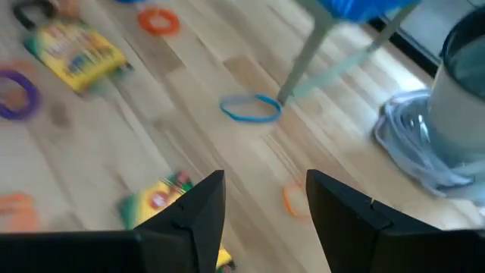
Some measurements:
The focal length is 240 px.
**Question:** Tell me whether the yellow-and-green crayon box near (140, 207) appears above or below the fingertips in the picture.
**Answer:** below

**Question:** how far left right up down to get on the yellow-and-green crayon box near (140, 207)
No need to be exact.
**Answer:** 11 cm left, then 9 cm down

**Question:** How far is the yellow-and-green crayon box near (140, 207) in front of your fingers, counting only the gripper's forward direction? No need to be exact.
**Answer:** 10 cm

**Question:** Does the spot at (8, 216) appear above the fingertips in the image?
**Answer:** no

